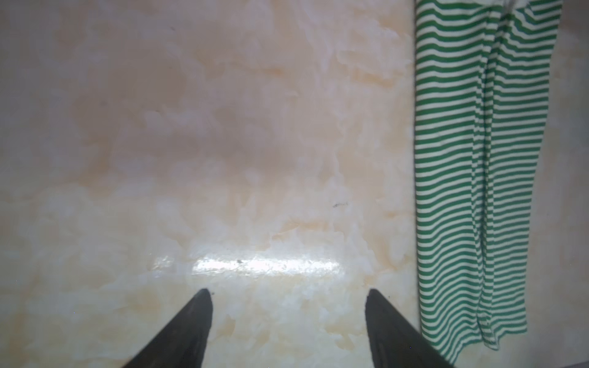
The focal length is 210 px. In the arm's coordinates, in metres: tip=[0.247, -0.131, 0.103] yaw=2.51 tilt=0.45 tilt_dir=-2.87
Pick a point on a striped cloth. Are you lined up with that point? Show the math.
Striped cloth: at (483, 46)
Where the gripper would land: (255, 231)
Offset right in the picture: about 0.243 m
Offset up in the picture: about 0.172 m
Picture right, in the arm's axes = (cos(yaw), sin(yaw)) = (cos(2.51), sin(2.51)) = (-0.807, 0.590)
Picture up, in the arm's axes = (-sin(yaw), cos(yaw)) = (-0.590, -0.807)
Move = offset right * picture right + offset up * picture up = 0.243 * (-0.807, 0.590) + 0.172 * (-0.590, -0.807) = (-0.298, 0.005) m
New position = tip + move = (0.247, -0.131) + (-0.298, 0.005) = (-0.051, -0.126) m
Distance to move = sqrt((-0.298)^2 + 0.005^2) = 0.298 m
Lined up (within 0.02 m)? 0.298 >= 0.02, so no
